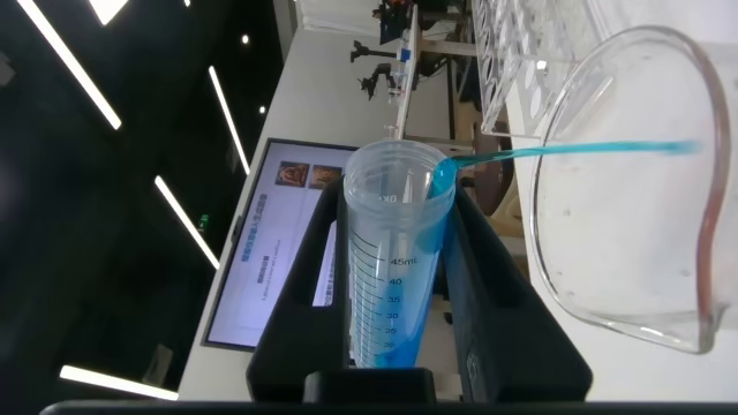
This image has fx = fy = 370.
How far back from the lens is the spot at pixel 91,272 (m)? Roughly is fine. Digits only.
3.8

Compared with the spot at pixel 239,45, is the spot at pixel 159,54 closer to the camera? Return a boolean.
True

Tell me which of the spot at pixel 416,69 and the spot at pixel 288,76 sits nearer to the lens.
spot at pixel 416,69

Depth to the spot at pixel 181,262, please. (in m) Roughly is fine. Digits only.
5.0

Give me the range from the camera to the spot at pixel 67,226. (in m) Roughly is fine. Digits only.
3.6

